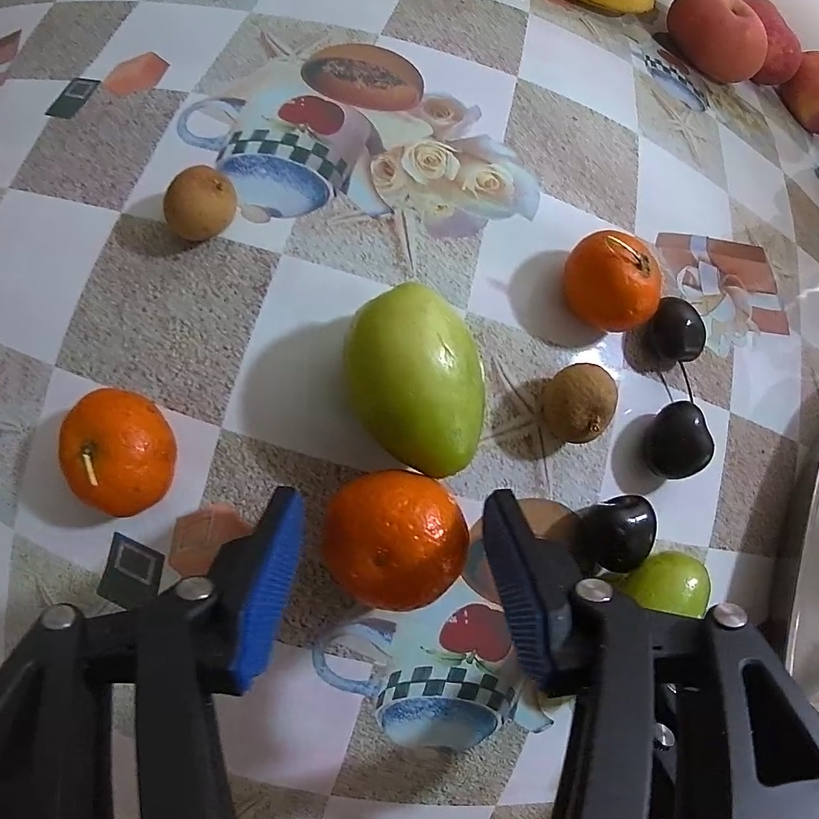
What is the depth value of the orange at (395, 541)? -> About 10.9 cm.
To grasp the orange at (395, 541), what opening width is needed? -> About 3.7 cm.
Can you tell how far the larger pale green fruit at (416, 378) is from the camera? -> About 11.6 cm.
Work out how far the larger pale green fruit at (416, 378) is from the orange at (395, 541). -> About 4.0 cm.
